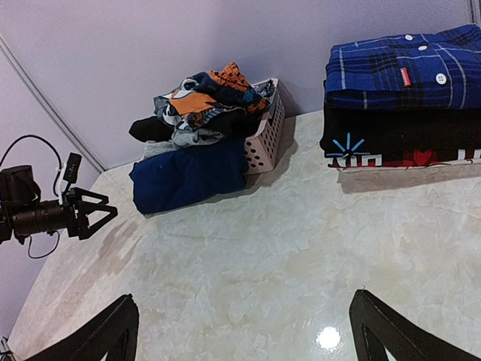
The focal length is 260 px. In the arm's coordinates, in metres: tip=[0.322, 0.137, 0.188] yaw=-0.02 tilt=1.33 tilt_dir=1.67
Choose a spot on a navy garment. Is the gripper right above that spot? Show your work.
Navy garment: pixel (174, 180)
Going straight down, the gripper lands at: (326, 360)
Offset right in the picture ≈ -0.192 m
Offset up in the picture ≈ 0.308 m
Picture right, in the arm's axes = (cos(yaw), sin(yaw)) = (cos(-0.02), sin(-0.02)) = (1.000, -0.020)
Picture up, in the arm's axes = (-sin(yaw), cos(yaw)) = (0.020, 1.000)
Move = offset right × picture right + offset up × picture up = -0.192 × (1.000, -0.020) + 0.308 × (0.020, 1.000) = (-0.186, 0.312) m
Target = tip + move = (0.322, 0.137) + (-0.186, 0.312) = (0.136, 0.449) m
Length of the move = √((-0.186)² + 0.312²) = 0.363 m
Lined up (within 0.02 m)? 0.363 ≥ 0.02, so no
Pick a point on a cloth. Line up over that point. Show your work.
Cloth: pixel (353, 131)
Going straight down, the gripper lands at: (326, 360)
Offset right in the picture ≈ 0.102 m
Offset up in the picture ≈ 0.212 m
Picture right, in the arm's axes = (cos(yaw), sin(yaw)) = (cos(-0.02), sin(-0.02)) = (1.000, -0.020)
Picture up, in the arm's axes = (-sin(yaw), cos(yaw)) = (0.020, 1.000)
Move = offset right × picture right + offset up × picture up = 0.102 × (1.000, -0.020) + 0.212 × (0.020, 1.000) = (0.106, 0.210) m
Target = tip + move = (0.322, 0.137) + (0.106, 0.210) = (0.428, 0.347) m
Length of the move = √(0.106² + 0.210²) = 0.235 m
Already lined up (within 0.02 m)? 0.235 ≥ 0.02, so no
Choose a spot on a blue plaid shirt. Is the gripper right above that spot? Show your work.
Blue plaid shirt: pixel (404, 71)
Going straight down, the gripper lands at: (326, 360)
Offset right in the picture ≈ 0.183 m
Offset up in the picture ≈ 0.213 m
Picture right, in the arm's axes = (cos(yaw), sin(yaw)) = (cos(-0.02), sin(-0.02)) = (1.000, -0.020)
Picture up, in the arm's axes = (-sin(yaw), cos(yaw)) = (0.020, 1.000)
Move = offset right × picture right + offset up × picture up = 0.183 × (1.000, -0.020) + 0.213 × (0.020, 1.000) = (0.187, 0.209) m
Target = tip + move = (0.322, 0.137) + (0.187, 0.209) = (0.509, 0.346) m
Length of the move = √(0.187² + 0.209²) = 0.280 m
Lined up (within 0.02 m)? 0.280 ≥ 0.02, so no
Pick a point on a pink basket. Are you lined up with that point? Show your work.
Pink basket: pixel (261, 147)
Going straight down, the gripper lands at: (326, 360)
Offset right in the picture ≈ -0.024 m
Offset up in the picture ≈ 0.296 m
Picture right, in the arm's axes = (cos(yaw), sin(yaw)) = (cos(-0.02), sin(-0.02)) = (1.000, -0.020)
Picture up, in the arm's axes = (-sin(yaw), cos(yaw)) = (0.020, 1.000)
Move = offset right × picture right + offset up × picture up = -0.024 × (1.000, -0.020) + 0.296 × (0.020, 1.000) = (-0.018, 0.296) m
Target = tip + move = (0.322, 0.137) + (-0.018, 0.296) = (0.304, 0.433) m
Length of the move = √((-0.018)² + 0.296²) = 0.297 m
Lined up (within 0.02 m)? 0.297 ≥ 0.02, so no
